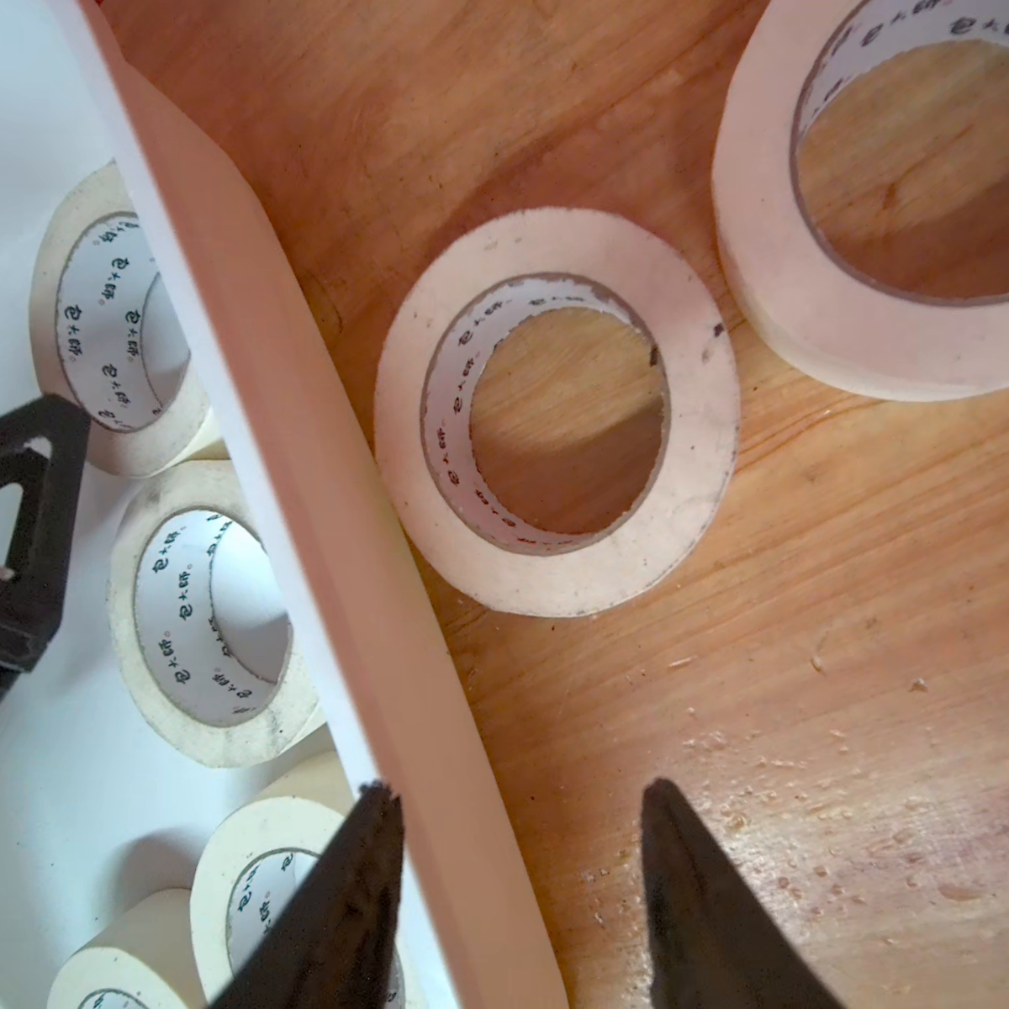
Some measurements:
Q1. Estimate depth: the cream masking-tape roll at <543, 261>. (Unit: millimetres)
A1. Estimated at 171 millimetres.

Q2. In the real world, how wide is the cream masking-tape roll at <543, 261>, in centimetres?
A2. Looks like 11.5 centimetres.

